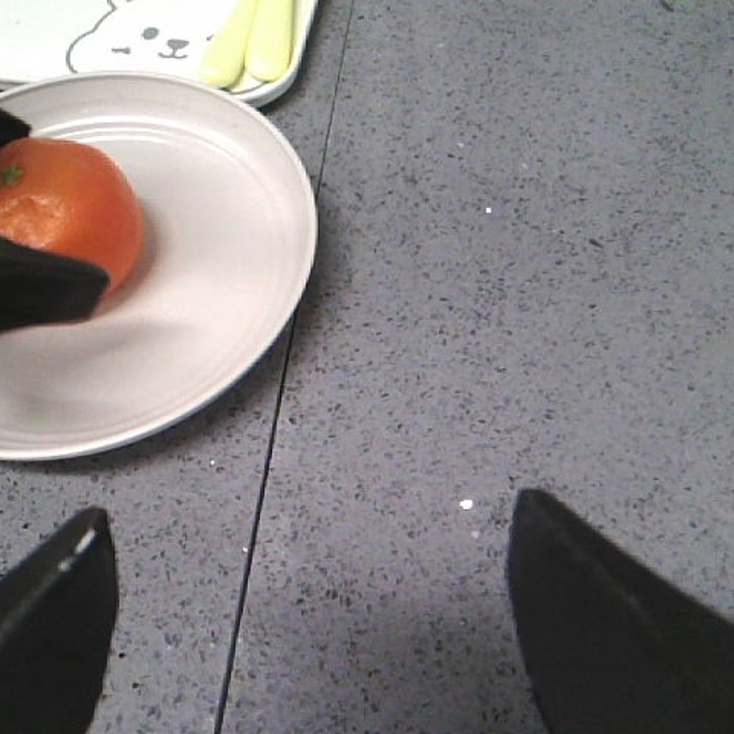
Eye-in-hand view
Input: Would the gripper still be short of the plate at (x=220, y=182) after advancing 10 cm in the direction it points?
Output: yes
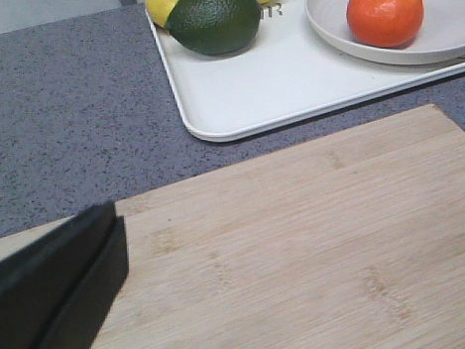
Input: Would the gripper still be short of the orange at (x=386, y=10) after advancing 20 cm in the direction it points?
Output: yes
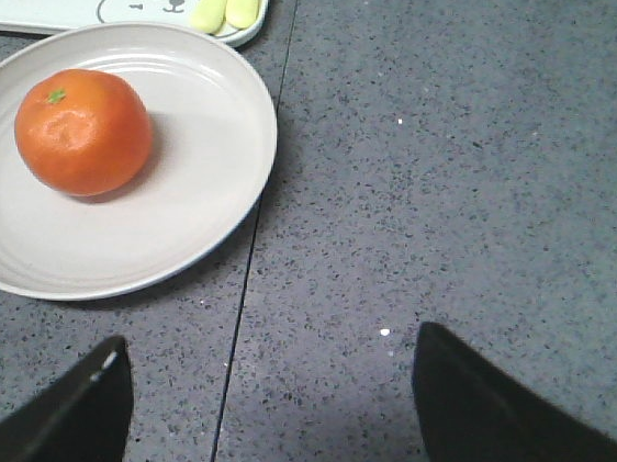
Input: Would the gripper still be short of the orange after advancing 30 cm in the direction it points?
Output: no
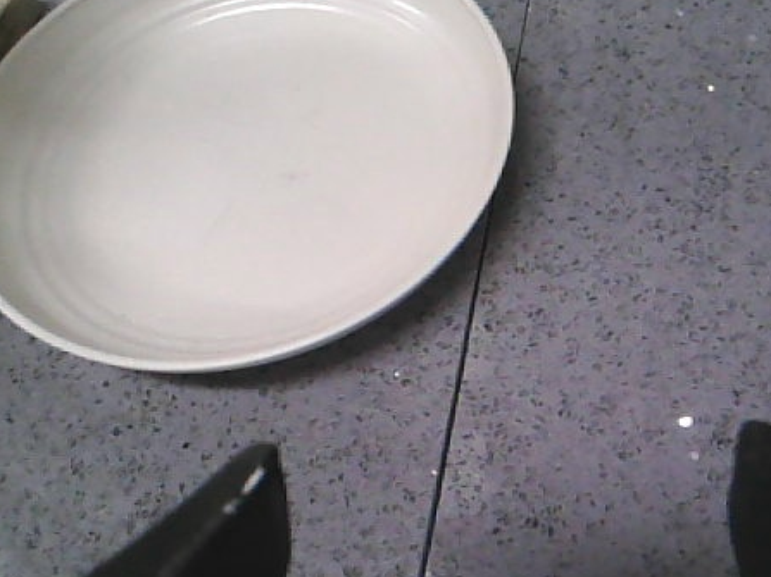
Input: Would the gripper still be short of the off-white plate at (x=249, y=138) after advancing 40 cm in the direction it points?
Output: no
